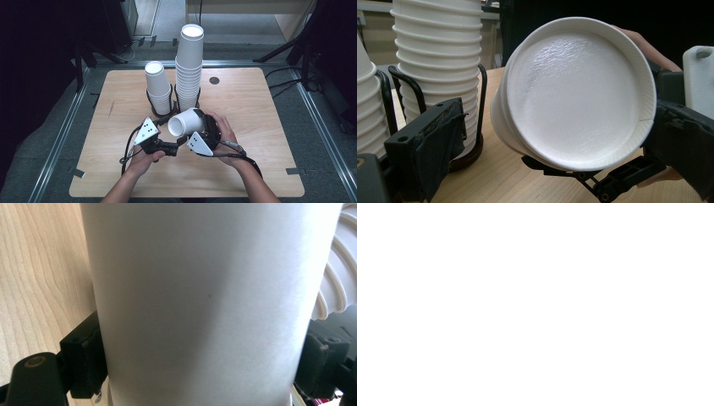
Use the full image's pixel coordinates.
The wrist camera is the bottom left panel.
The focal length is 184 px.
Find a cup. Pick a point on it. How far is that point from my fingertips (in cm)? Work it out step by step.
Where the fingertips would meet: at (192, 315), depth ≈ 11.2 cm
Cup: at (202, 308), depth ≈ 4.7 cm
Ahead = object depth - fingertip depth = 4.7 - 11.2 = -6.5 cm
Right of the fingertips ≈ -0.3 cm
Down from the fingertips ≈ -0.6 cm
Total distance = √(ahead² + right² + down²) = √((-6.5)² + (-0.3)² + (-0.6)²) = 6.5 cm
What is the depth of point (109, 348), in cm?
6.3
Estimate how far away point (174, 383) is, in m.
0.056
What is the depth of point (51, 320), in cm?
17.5
